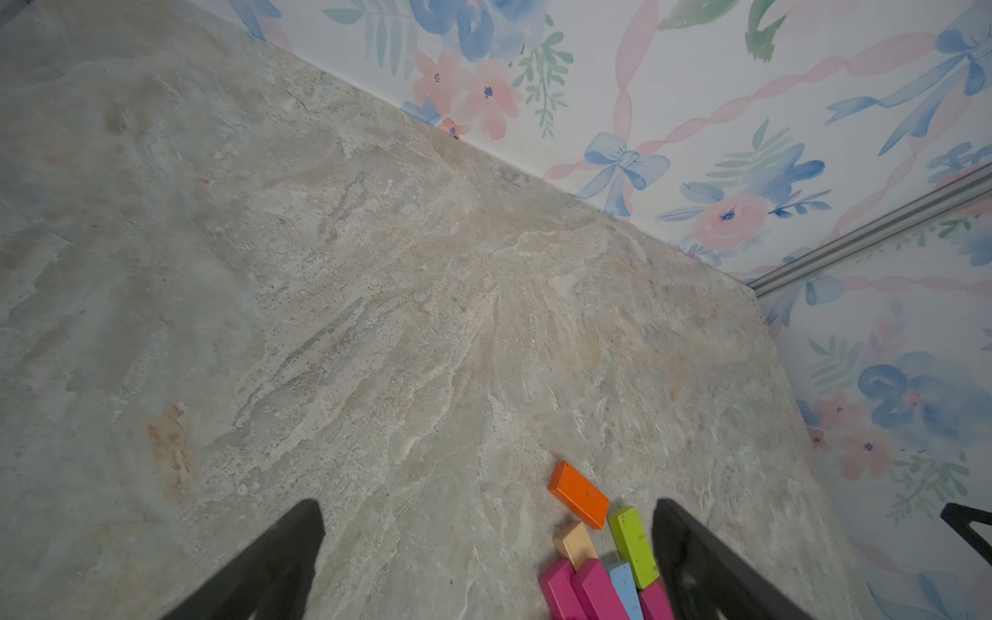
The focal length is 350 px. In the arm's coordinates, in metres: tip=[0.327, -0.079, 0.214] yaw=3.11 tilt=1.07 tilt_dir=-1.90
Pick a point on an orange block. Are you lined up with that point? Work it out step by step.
Orange block: pixel (570, 487)
Going straight down, the gripper lands at: (354, 522)
Error right in the picture ~ 0.192 m
Error up in the picture ~ 0.029 m
Picture right, in the arm's axes = (cos(yaw), sin(yaw)) = (cos(3.11), sin(3.11)) = (-1.000, 0.032)
Picture up, in the arm's axes = (-sin(yaw), cos(yaw)) = (-0.032, -1.000)
Move = error right * picture right + error up * picture up = 0.192 * (-1.000, 0.032) + 0.029 * (-0.032, -1.000) = (-0.193, -0.023) m
Goal = tip + move = (0.327, -0.079) + (-0.193, -0.023) = (0.134, -0.102) m
Length of the move = sqrt((-0.193)**2 + (-0.023)**2) = 0.194 m
Lined up (within 0.02 m)? 0.194 >= 0.02, so no
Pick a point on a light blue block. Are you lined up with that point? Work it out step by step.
Light blue block: pixel (621, 575)
Going straight down, the gripper lands at: (354, 522)
Error right in the picture ~ 0.247 m
Error up in the picture ~ -0.040 m
Picture right, in the arm's axes = (cos(yaw), sin(yaw)) = (cos(3.11), sin(3.11)) = (-1.000, 0.032)
Picture up, in the arm's axes = (-sin(yaw), cos(yaw)) = (-0.032, -1.000)
Move = error right * picture right + error up * picture up = 0.247 * (-1.000, 0.032) + (-0.040) * (-0.032, -1.000) = (-0.246, 0.048) m
Goal = tip + move = (0.327, -0.079) + (-0.246, 0.048) = (0.081, -0.031) m
Length of the move = sqrt((-0.246)**2 + 0.048**2) = 0.251 m
Lined up (within 0.02 m)? 0.251 >= 0.02, so no
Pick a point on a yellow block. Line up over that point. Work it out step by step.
Yellow block: pixel (573, 543)
Going straight down, the gripper lands at: (354, 522)
Error right in the picture ~ 0.192 m
Error up in the picture ~ -0.015 m
Picture right, in the arm's axes = (cos(yaw), sin(yaw)) = (cos(3.11), sin(3.11)) = (-1.000, 0.032)
Picture up, in the arm's axes = (-sin(yaw), cos(yaw)) = (-0.032, -1.000)
Move = error right * picture right + error up * picture up = 0.192 * (-1.000, 0.032) + (-0.015) * (-0.032, -1.000) = (-0.192, 0.021) m
Goal = tip + move = (0.327, -0.079) + (-0.192, 0.021) = (0.135, -0.058) m
Length of the move = sqrt((-0.192)**2 + 0.021**2) = 0.193 m
Lined up already (within 0.02 m)? 0.193 >= 0.02, so no
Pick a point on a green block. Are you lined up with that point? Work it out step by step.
Green block: pixel (625, 522)
Going straight down, the gripper lands at: (354, 522)
Error right in the picture ~ 0.261 m
Error up in the picture ~ 0.001 m
Picture right, in the arm's axes = (cos(yaw), sin(yaw)) = (cos(3.11), sin(3.11)) = (-1.000, 0.032)
Picture up, in the arm's axes = (-sin(yaw), cos(yaw)) = (-0.032, -1.000)
Move = error right * picture right + error up * picture up = 0.261 * (-1.000, 0.032) + 0.001 * (-0.032, -1.000) = (-0.261, 0.007) m
Goal = tip + move = (0.327, -0.079) + (-0.261, 0.007) = (0.066, -0.072) m
Length of the move = sqrt((-0.261)**2 + 0.007**2) = 0.261 m
Lined up (within 0.02 m)? 0.261 >= 0.02, so no
